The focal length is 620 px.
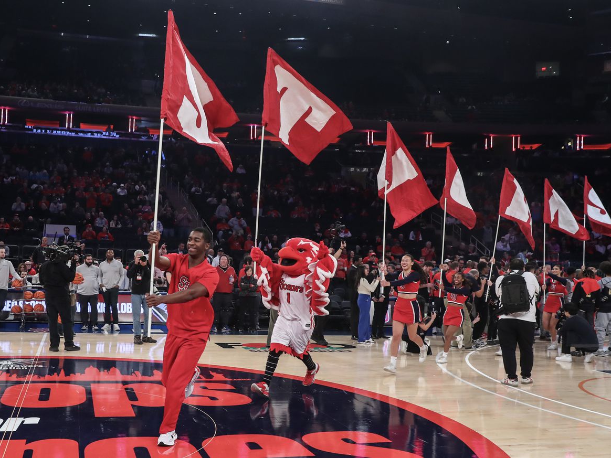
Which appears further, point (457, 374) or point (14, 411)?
point (457, 374)

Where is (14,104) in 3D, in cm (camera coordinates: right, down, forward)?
(-1206, -516, 2592)

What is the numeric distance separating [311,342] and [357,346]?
3.25 feet

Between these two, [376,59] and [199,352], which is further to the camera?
[376,59]

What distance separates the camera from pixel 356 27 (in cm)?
3255

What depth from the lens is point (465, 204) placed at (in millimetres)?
12863

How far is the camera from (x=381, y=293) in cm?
1451

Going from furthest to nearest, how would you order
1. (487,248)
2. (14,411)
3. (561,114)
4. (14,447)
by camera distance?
(561,114), (487,248), (14,411), (14,447)

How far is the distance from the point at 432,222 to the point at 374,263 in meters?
12.2

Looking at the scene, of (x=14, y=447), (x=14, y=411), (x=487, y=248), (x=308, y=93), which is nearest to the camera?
(x=14, y=447)

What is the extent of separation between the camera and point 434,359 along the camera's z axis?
12.0m

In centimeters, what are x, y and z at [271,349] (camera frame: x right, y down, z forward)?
(-43, 154, 793)

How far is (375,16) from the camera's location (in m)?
31.2

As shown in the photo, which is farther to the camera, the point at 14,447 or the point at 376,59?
the point at 376,59

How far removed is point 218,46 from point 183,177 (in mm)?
10061

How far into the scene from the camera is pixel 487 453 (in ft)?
18.7

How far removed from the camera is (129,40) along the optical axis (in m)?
33.8

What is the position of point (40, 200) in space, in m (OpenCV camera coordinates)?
(-9.74, -1.06, 22.96)

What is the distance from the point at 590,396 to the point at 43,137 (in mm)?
27890

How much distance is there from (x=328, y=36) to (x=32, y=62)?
608 inches

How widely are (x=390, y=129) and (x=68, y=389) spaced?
667 cm

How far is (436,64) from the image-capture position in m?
35.3

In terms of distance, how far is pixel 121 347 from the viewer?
1160cm
